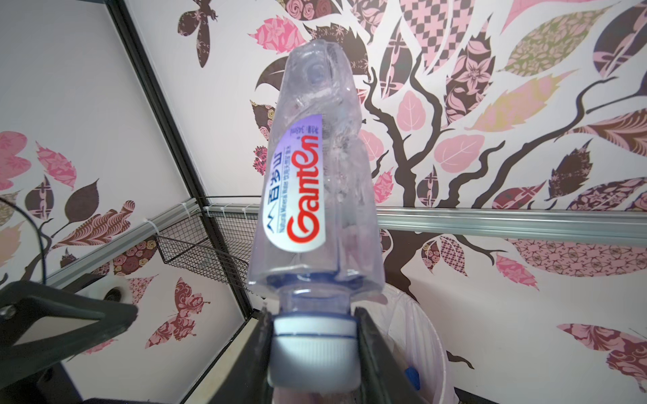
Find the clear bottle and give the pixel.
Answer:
[315,195]

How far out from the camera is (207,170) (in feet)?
2.187

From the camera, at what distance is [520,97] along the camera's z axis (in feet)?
0.941

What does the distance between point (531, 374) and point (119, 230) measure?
939 mm

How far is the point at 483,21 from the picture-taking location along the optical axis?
0.273 metres

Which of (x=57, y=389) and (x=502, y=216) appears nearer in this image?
(x=57, y=389)

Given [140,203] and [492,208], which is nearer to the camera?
[492,208]

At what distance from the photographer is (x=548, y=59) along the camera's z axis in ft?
0.859

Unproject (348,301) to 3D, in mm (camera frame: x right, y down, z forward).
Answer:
(13, 38, 84)

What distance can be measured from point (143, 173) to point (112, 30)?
32.3cm

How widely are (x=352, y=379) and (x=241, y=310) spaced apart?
918mm

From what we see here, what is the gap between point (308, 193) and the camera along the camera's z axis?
3.53 inches

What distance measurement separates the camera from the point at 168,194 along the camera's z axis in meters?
0.650

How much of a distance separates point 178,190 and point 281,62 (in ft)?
1.574

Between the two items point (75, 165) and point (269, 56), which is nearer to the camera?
point (269, 56)

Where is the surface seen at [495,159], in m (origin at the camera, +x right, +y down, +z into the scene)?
(0.262, -0.045, 0.328)

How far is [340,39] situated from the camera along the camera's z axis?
356 millimetres

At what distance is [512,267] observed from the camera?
15.23 inches
